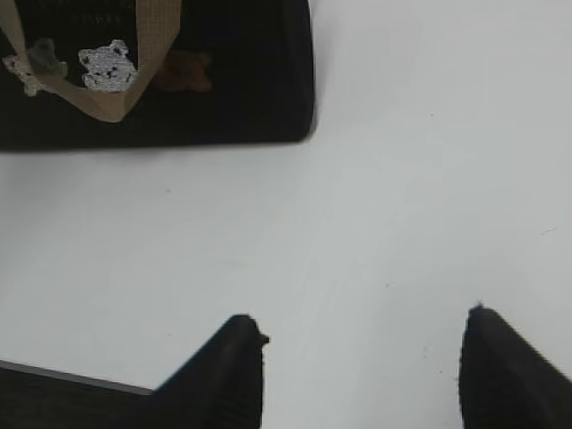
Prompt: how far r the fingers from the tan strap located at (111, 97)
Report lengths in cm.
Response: Measured at the fingertips, my distance to the tan strap located at (111, 97) is 33.8 centimeters.

